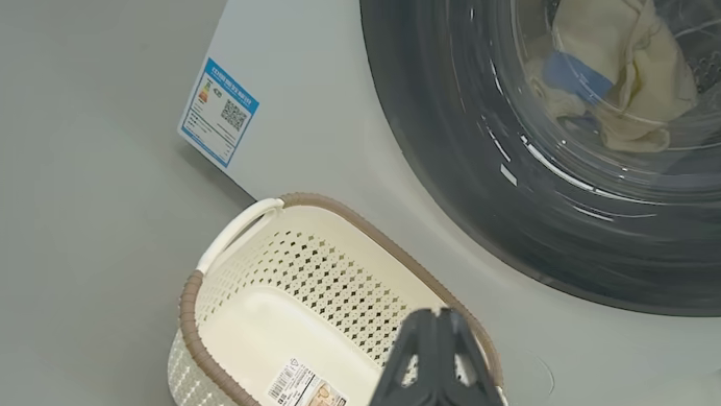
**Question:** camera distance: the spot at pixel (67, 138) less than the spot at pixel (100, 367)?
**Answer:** No.

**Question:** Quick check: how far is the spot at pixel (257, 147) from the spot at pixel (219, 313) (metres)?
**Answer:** Approx. 0.184 m.

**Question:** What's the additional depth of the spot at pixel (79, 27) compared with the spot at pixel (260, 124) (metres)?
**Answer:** Approx. 0.131 m.

